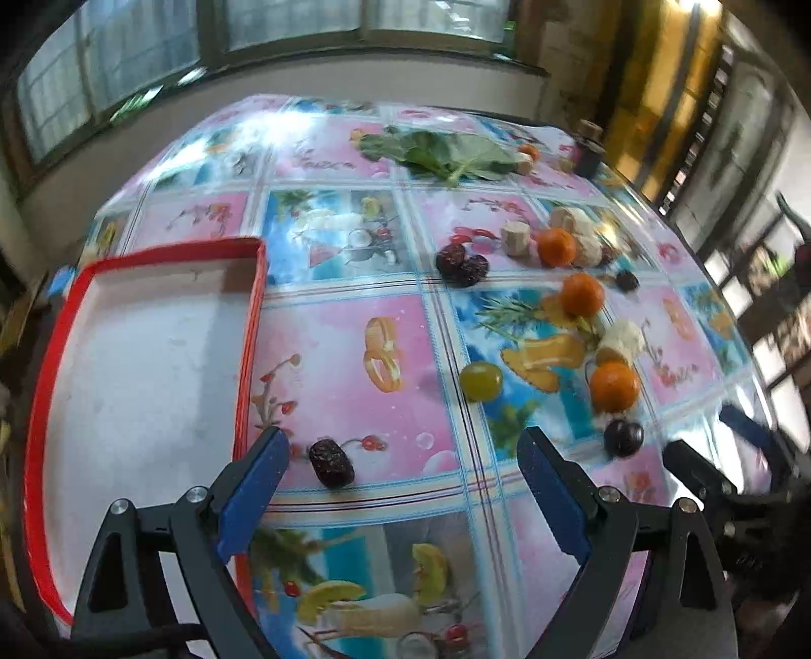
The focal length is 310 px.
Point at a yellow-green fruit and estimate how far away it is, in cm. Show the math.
Position in the image: (480, 378)
Edges: (459, 381), (502, 381)
Size in pixels = 502 - 459 = 43 px
Real size ~ 2.4 cm
Depth = focal length * real size / size in pixels = 310 * 2.4 / 43 = 17.3 cm
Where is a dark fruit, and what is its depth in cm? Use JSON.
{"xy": [623, 435], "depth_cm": 14.7}
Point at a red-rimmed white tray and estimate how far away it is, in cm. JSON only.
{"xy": [145, 380], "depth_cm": 15.5}
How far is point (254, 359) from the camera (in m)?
0.18
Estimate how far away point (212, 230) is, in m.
0.23
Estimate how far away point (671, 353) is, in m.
0.20
